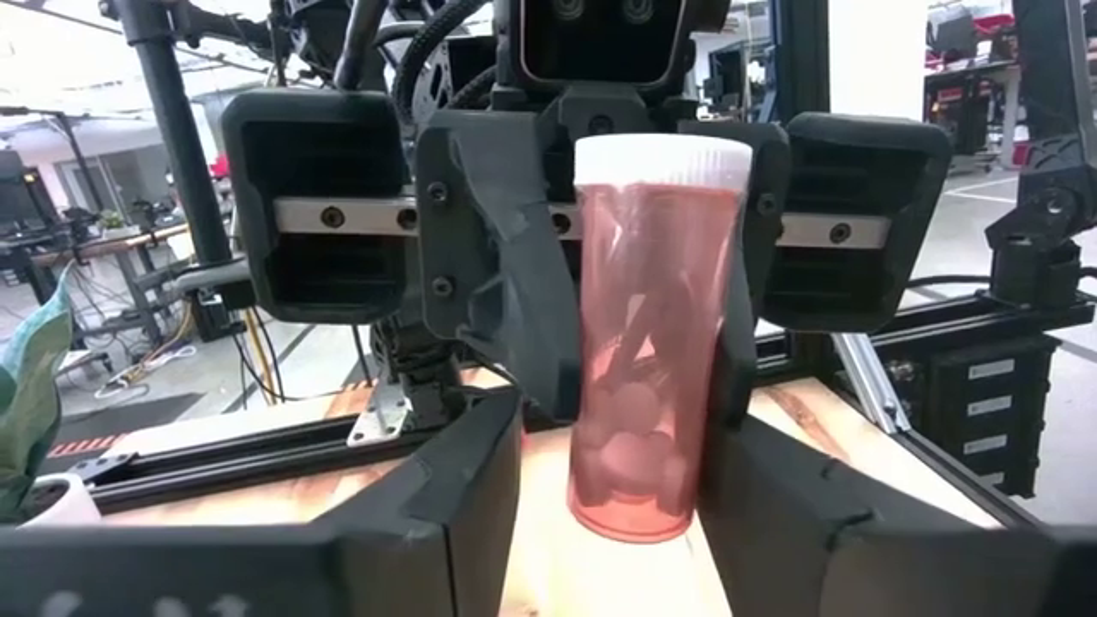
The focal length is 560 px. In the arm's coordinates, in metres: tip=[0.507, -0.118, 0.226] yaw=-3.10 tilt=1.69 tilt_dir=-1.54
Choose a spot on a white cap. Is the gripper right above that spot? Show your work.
White cap: pixel (626, 160)
Spot straight below the gripper: (604, 410)
Error right in the picture ≈ 0.006 m
Error up in the picture ≈ -0.025 m (measured in the arm's xy plane; from this camera angle, the point appears above the landing spot)
Picture right, in the arm's axes = (cos(yaw), sin(yaw)) = (cos(-3.10), sin(-3.10)) = (-0.999, -0.042)
Picture up, in the arm's axes = (-sin(yaw), cos(yaw)) = (0.042, -0.999)
Move = error right * picture right + error up * picture up = 0.006 * (-0.999, -0.042) + (-0.025) * (0.042, -0.999) = (-0.007, 0.025) m
Goal = tip + move = (0.507, -0.118) + (-0.007, 0.025) = (0.500, -0.093) m
Distance to move = sqrt((-0.007)^2 + 0.025^2) = 0.026 m
Lined up (within 0.02 m)? 0.026 >= 0.02, so no
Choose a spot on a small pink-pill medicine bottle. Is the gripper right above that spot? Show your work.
Small pink-pill medicine bottle: pixel (660, 182)
Spot straight below the gripper: (604, 410)
Error right in the picture ≈ 0.010 m
Error up in the picture ≈ -0.027 m (measured in the arm's xy plane; from this camera angle, the point appears above the landing spot)
Picture right, in the arm's axes = (cos(yaw), sin(yaw)) = (cos(-3.10), sin(-3.10)) = (-0.999, -0.042)
Picture up, in the arm's axes = (-sin(yaw), cos(yaw)) = (0.042, -0.999)
Move = error right * picture right + error up * picture up = 0.010 * (-0.999, -0.042) + (-0.027) * (0.042, -0.999) = (-0.011, 0.027) m
Goal = tip + move = (0.507, -0.118) + (-0.011, 0.027) = (0.496, -0.091) m
Distance to move = sqrt((-0.011)^2 + 0.027^2) = 0.029 m
Lined up (within 0.02 m)? 0.029 >= 0.02, so no
